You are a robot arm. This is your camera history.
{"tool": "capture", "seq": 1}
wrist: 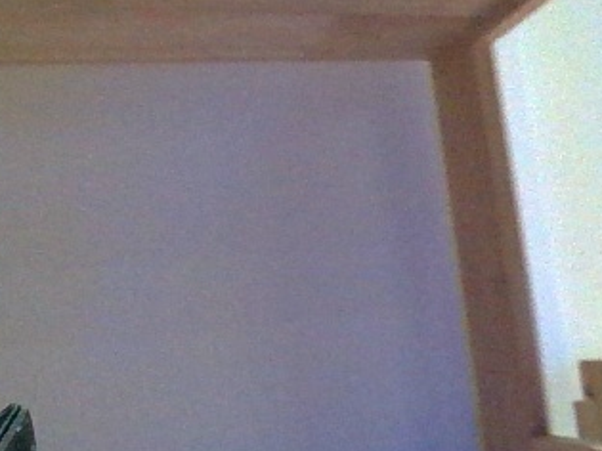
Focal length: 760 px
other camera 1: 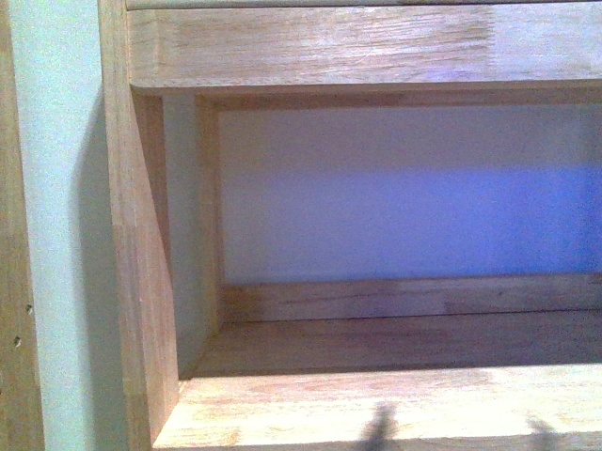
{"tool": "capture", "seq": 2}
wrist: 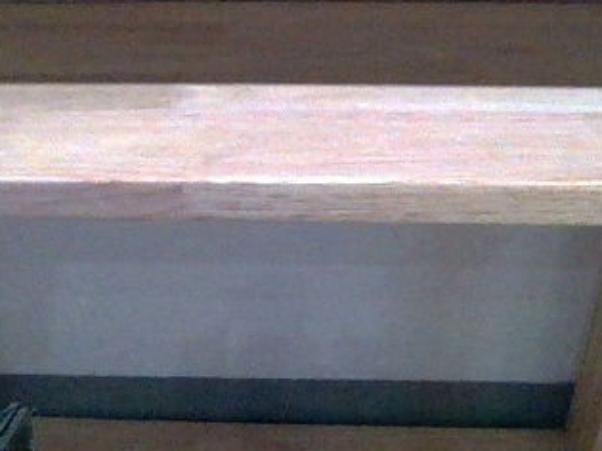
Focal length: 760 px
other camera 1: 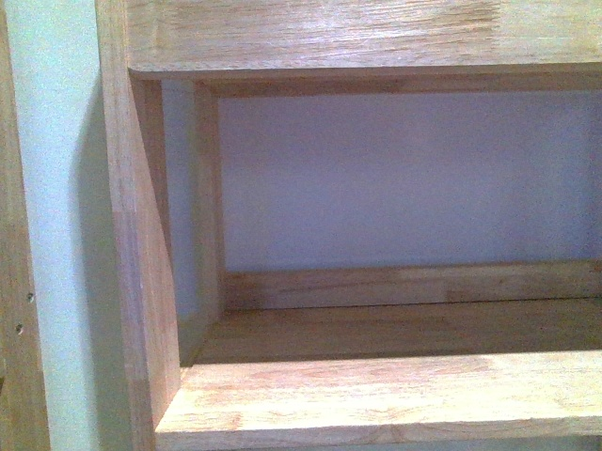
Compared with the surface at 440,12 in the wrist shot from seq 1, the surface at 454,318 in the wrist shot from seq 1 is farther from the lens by 97 mm.
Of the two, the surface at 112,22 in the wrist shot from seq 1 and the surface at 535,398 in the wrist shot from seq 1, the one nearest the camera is the surface at 112,22 in the wrist shot from seq 1.
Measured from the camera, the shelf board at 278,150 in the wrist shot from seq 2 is 318 mm away.
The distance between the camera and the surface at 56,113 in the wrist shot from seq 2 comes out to 355 mm.
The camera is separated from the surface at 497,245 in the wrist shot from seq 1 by 607 mm.
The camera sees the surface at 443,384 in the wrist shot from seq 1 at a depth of 635 mm.
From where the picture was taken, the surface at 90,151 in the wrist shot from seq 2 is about 316 mm away.
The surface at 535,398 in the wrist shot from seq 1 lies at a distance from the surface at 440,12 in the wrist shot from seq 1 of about 294 mm.
